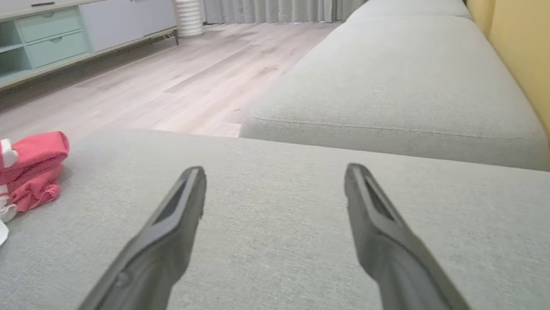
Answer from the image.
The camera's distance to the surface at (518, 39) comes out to 0.888 meters.
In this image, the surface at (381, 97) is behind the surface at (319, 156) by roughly 0.212 meters.
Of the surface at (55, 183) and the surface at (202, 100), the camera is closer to the surface at (55, 183).
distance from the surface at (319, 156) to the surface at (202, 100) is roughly 1.444 meters
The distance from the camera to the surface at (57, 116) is 1.788 meters.
